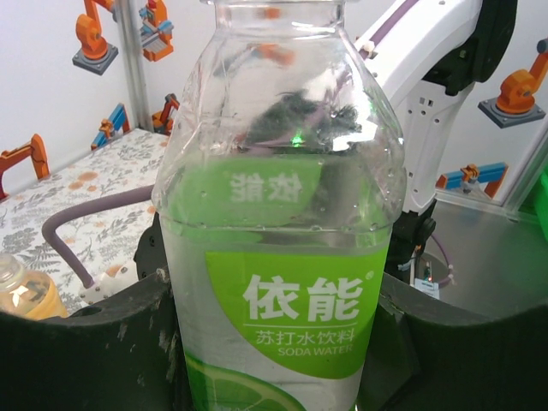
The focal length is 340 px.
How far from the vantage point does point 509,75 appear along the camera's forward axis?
651 millimetres

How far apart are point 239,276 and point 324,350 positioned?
2.9 centimetres

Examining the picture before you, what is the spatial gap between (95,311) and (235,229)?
0.123 feet

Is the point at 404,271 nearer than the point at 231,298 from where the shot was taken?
No

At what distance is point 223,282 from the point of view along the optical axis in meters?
0.07

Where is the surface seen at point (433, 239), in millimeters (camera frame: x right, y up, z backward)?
(329, -67, -674)

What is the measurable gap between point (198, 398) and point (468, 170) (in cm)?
85.7

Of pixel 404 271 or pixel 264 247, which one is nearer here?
pixel 264 247

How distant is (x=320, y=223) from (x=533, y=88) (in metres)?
0.80

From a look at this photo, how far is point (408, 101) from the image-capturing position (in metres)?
0.39

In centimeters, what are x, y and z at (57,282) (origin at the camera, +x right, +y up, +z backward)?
(-33.4, -11.9, -52.1)

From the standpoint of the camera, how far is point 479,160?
761mm

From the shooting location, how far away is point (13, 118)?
68.9 centimetres

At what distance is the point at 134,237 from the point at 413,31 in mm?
542

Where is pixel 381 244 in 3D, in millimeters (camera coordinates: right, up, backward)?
(24, -8, -74)

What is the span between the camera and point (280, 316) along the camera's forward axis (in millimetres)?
76

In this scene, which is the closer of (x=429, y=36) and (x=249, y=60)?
(x=249, y=60)

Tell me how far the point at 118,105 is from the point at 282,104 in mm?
1012

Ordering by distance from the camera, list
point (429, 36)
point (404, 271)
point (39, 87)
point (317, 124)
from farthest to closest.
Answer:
point (39, 87), point (404, 271), point (429, 36), point (317, 124)

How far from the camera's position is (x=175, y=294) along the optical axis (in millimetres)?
82

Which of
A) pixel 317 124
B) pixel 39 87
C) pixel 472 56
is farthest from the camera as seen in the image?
pixel 39 87

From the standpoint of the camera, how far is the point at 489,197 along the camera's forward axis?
2.601 feet

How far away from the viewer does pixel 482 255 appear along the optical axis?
0.65 meters
